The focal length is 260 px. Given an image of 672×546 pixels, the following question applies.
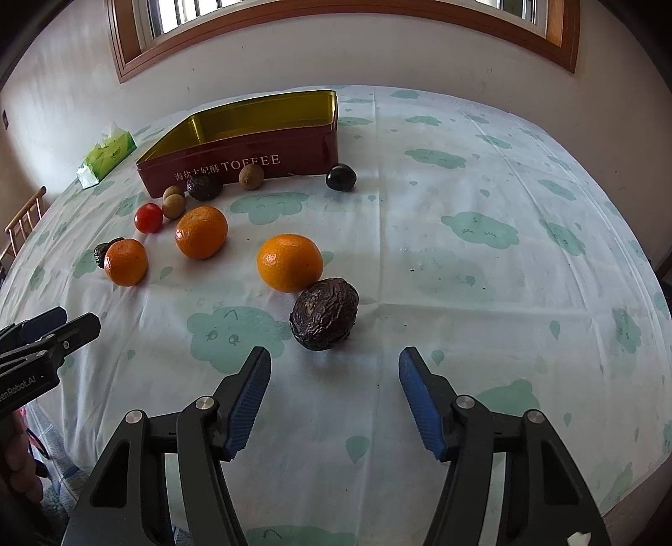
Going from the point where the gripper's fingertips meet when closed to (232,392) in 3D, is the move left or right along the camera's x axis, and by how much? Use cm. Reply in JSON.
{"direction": "left", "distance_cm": 3.7}

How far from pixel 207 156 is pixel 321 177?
0.387 feet

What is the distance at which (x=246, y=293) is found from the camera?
0.525 ft

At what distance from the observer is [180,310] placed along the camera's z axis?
0.507ft

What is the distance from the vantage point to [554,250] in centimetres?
17.3

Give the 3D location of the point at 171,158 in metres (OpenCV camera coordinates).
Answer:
(-0.172, -0.133, 0.207)

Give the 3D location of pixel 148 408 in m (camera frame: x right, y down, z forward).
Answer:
(-0.114, 0.075, 0.114)

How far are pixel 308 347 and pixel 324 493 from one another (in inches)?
2.99

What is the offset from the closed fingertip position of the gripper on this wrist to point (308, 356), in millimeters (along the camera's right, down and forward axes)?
(-16, 2, 6)

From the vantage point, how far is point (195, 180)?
0.21m

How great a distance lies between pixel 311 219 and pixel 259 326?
95mm

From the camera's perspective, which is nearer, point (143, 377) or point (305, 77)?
point (143, 377)

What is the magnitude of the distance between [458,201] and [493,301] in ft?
0.34

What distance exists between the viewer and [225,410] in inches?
2.80

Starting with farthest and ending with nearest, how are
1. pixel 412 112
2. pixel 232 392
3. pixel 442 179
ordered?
pixel 412 112
pixel 442 179
pixel 232 392

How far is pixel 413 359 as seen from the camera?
0.10m

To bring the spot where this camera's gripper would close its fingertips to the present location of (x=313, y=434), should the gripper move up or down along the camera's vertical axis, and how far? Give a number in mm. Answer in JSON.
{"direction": "down", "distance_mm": 36}

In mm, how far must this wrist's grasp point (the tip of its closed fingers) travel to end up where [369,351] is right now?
18

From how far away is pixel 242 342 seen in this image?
141 millimetres

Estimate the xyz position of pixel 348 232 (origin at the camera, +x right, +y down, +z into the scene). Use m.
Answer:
(0.010, -0.038, 0.187)

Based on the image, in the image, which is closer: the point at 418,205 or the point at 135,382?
the point at 135,382

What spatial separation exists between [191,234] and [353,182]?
0.14 m

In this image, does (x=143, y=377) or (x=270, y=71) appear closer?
(x=143, y=377)

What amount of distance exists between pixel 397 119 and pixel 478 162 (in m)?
0.16

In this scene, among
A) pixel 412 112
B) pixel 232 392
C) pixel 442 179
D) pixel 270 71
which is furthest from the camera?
pixel 270 71

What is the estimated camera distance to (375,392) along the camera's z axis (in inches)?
4.80

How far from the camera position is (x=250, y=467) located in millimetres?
100
